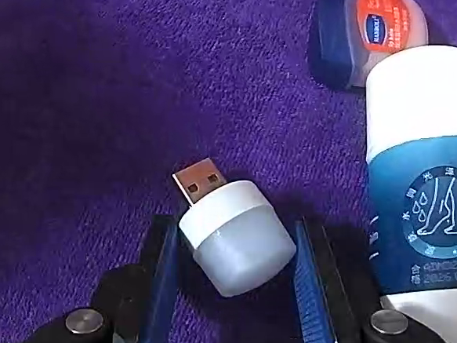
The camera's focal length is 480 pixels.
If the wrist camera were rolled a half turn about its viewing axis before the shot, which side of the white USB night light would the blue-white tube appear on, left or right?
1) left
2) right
1) left
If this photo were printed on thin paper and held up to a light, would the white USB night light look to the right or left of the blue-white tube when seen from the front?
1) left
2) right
1) left
